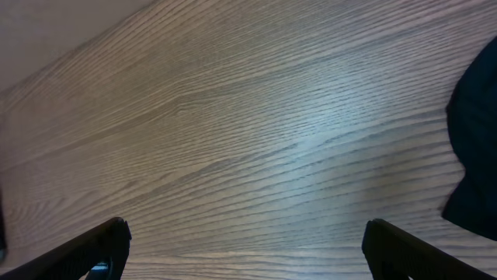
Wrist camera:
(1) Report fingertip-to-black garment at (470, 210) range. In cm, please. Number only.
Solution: 24.8
